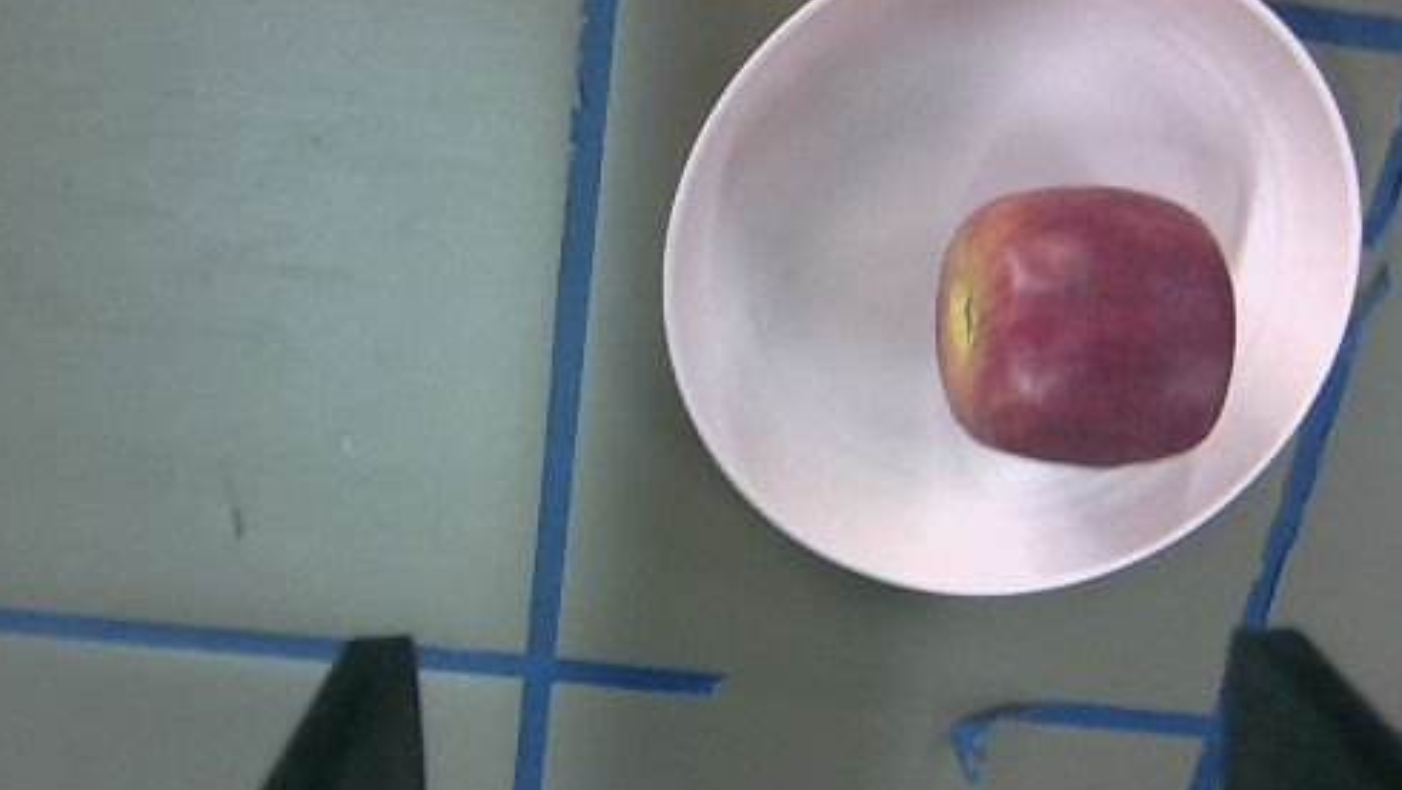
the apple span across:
7.4 centimeters
